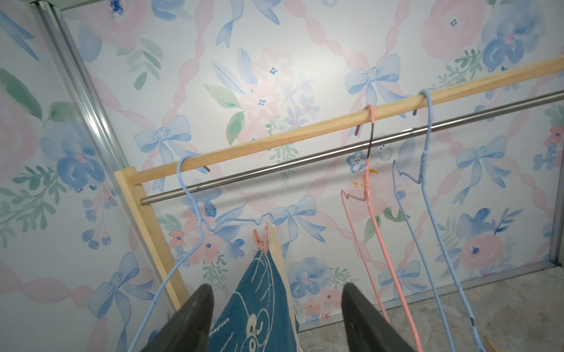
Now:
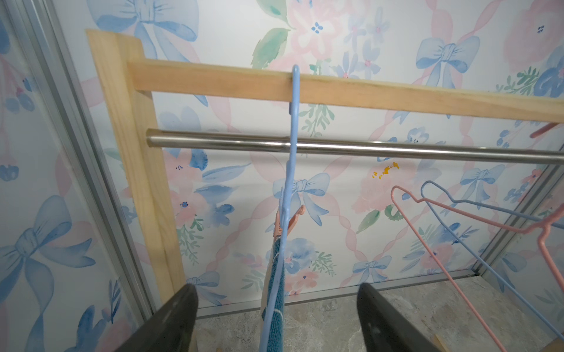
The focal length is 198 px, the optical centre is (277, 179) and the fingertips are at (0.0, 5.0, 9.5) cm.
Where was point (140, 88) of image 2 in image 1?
[134, 184]
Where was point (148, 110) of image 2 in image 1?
[140, 190]
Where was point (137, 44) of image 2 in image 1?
[131, 169]
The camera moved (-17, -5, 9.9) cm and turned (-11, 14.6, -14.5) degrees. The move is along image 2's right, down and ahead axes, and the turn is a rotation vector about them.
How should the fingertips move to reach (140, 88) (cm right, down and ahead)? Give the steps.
Match in image 1: (134, 184)
Lens distortion: small
With the camera's turn undone = (134, 184) rotated by (11, -14.6, 14.5) degrees = (40, 86)
Disparity in x = 40 - 140 = -100 px
Pixels from centre = 40 - 277 = -237 px
Depth = (focal length * move right - pixels from centre * move ahead) / disparity = (198 * (-17) - (-237) * 9.9) / (-100) = (-3366 - (-2346.3)) / (-100) = -1019.7 / (-100) = 10.2 cm
Right of the camera ~ -7.1 cm
Down from the camera ~ -4.4 cm
From the fingertips = (right, down, depth) - fingertips = (-7.1, -4.4, 10.2) - (0.0, 5.0, 9.5) = (-7.1, -9.4, 0.7) cm
If I closed now, would that point be between the fingertips? no
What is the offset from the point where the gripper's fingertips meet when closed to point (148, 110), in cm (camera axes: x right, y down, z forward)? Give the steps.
Match in image 1: (140, 190)
Lens distortion: small
With the camera's turn undone = (140, 190) rotated by (11, -14.6, 14.5) degrees = (49, 97)
Disparity in x = 49 - 148 = -99 px
Pixels from centre = 49 - 277 = -228 px
Depth = (focal length * move right - pixels from centre * move ahead) / disparity = (198 * (-17) - (-228) * 9.9) / (-99) = (-3366 - (-2257.2)) / (-99) = -1108.8 / (-99) = 11.2 cm
Right of the camera ~ -7.3 cm
Down from the camera ~ -3.7 cm
From the fingertips = (right, down, depth) - fingertips = (-7.3, -3.7, 11.2) - (0.0, 5.0, 9.5) = (-7.3, -8.7, 1.7) cm
If I closed now, would that point be between the fingertips? no
